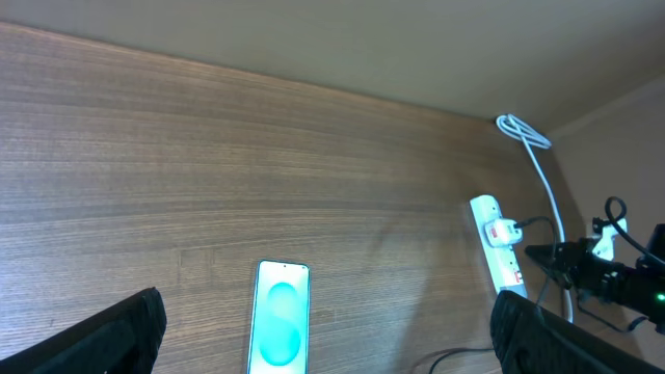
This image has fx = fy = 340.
Compute the depth of the spot at pixel (593, 249) in camera coordinates. Measure in cm. Just the number.
Answer:
52.8
How far is the spot at pixel (593, 249) located from the spot at pixel (174, 241)? Measure in cm. Just the number.
Answer:
61.6
Camera-to-spot at pixel (174, 241) range? Measure in cm. Just the number.
Answer:
39.0
Say whether the spot at pixel (472, 273) is located less than 30 cm from the camera that shot this.
Answer:
no
Identify whichever of the spot at pixel (450, 358) and the spot at pixel (125, 147) lies farther from the camera.
Answer:
spot at pixel (450, 358)
